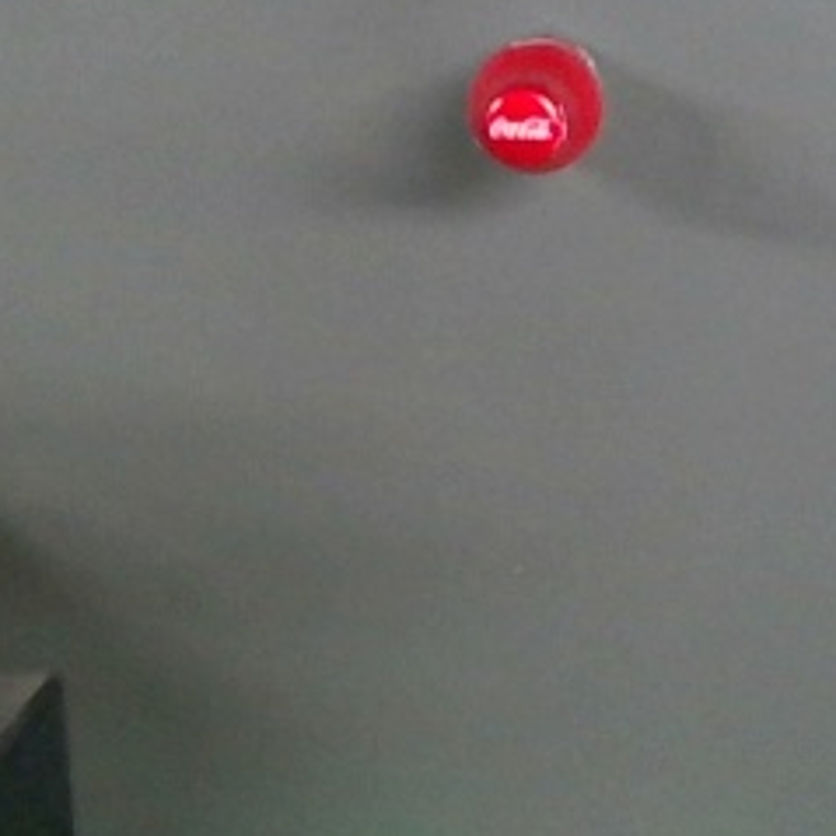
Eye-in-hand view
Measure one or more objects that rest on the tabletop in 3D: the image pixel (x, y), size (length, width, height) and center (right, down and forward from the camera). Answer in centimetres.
1. red Coca-Cola bottle: [536, 106], [4.9, 4.2, 15.5], [4.9, -12.9, 53.5] cm

